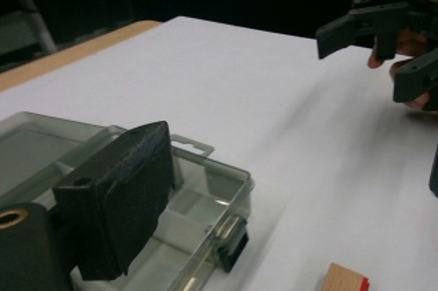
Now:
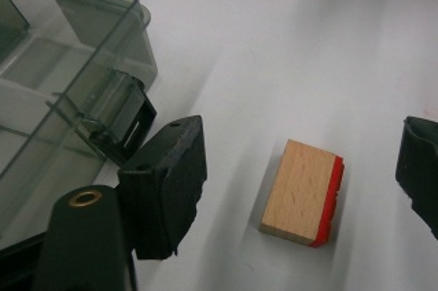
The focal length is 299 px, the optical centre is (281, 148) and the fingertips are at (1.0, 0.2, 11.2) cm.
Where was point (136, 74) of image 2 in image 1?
[242, 215]
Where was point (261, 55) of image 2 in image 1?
[315, 203]
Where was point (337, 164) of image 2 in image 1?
[363, 282]
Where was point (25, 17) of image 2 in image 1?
[183, 178]
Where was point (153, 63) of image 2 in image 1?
[250, 208]
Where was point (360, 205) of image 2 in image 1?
out of view
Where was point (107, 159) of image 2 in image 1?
[218, 266]
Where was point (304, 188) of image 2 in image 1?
out of view
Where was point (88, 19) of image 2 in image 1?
[218, 182]
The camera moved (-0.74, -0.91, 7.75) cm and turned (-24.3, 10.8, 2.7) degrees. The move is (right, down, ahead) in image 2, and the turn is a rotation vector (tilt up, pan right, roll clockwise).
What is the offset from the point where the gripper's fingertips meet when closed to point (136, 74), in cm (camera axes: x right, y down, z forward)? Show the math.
Match in image 1: (242, 215)
Lens distortion: small
With the camera's turn undone = (242, 215) rotated by (24.3, -10.8, -2.7) degrees = (182, 89)
Parallax in x = 182 - 136 = 46 px
Pixels from centre = 182 - 281 = -99 px
Depth = (focal length * move right - pixels from centre * move ahead) / parallax = (299 * (-0.74) - (-99) * 7.75) / 46 = (-221.26 - (-767.25)) / 46 = 545.99 / 46 = 11.9 cm
Right of the camera = (x - centre x) * depth / focal length = (136 - 281) * 11.9 / 299 = -5.8 cm
Down from the camera = (y - centre y) * depth / focal length = (74 - 148) * 11.9 / 299 = -2.9 cm
From the fingertips = (right, down, depth) - fingertips = (-5.8, -2.9, 11.9) - (1.0, 0.2, 11.2) = (-6.8, -3.1, 0.7) cm
Would closing now pinch that exact spot? no
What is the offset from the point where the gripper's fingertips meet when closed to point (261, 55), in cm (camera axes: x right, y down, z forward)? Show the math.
Match in image 1: (315, 203)
Lens distortion: small, but the shift is too small to rely on once the turn is undone
Estimated depth ~ 15.7 cm
Right of the camera = (x - centre x) * depth / focal length = (261 - 281) * 15.7 / 299 = -1.1 cm
Down from the camera = (y - centre y) * depth / focal length = (55 - 148) * 15.7 / 299 = -4.9 cm
From the fingertips = (right, down, depth) - fingertips = (-1.1, -4.9, 15.7) - (1.0, 0.2, 11.2) = (-2.1, -5.1, 4.5) cm
Would closing now pinch that exact spot? no
